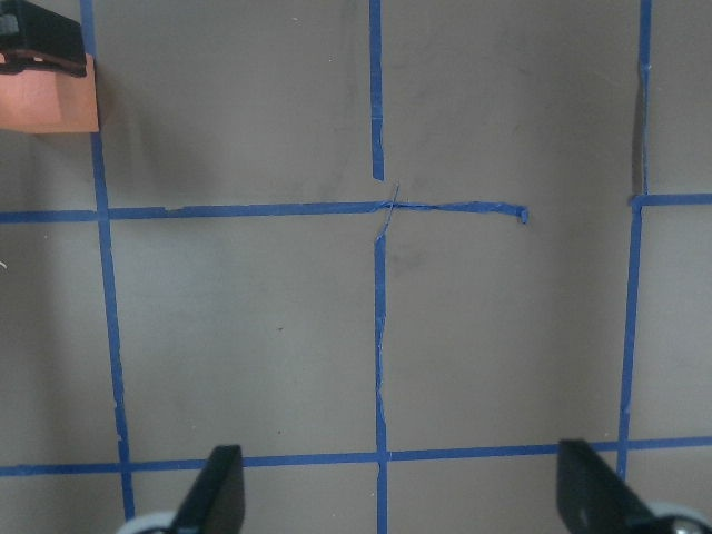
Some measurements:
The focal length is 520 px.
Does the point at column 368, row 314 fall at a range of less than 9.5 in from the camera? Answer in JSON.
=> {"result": false}
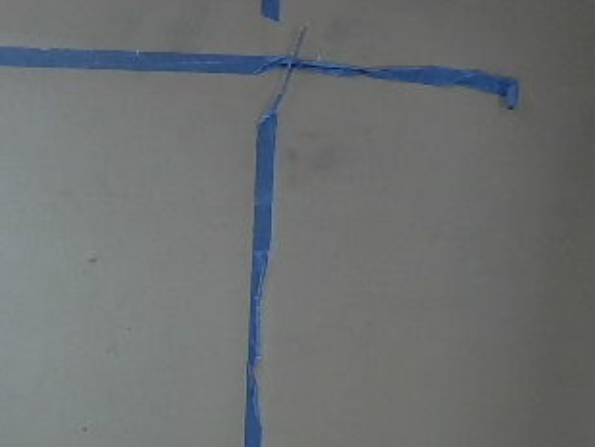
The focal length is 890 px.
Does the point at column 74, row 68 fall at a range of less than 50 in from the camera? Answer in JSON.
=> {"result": true}
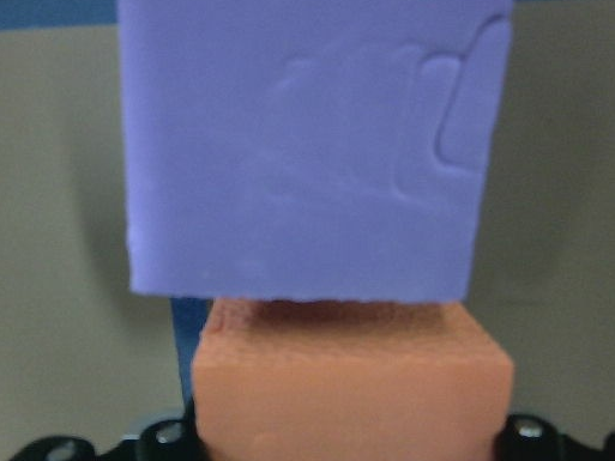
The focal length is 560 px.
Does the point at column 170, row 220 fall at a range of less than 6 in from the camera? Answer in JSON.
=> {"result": true}
